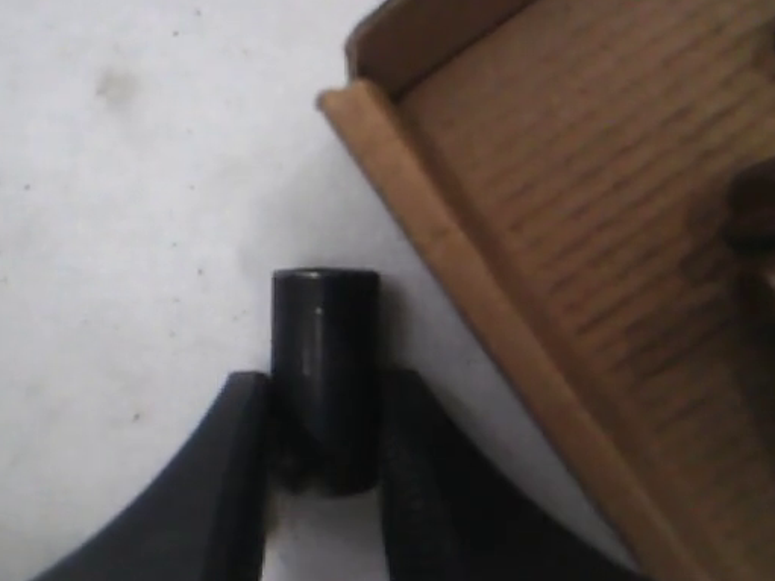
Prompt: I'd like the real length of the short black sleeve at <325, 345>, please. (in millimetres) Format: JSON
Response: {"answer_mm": 33}

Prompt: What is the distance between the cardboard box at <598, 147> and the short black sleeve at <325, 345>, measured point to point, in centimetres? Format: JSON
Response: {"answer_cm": 5.6}

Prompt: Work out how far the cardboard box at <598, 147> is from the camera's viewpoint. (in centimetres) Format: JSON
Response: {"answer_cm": 12.4}

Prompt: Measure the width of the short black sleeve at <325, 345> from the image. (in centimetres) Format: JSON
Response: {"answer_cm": 1.7}

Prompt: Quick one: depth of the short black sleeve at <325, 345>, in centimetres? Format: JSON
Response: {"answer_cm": 11.1}

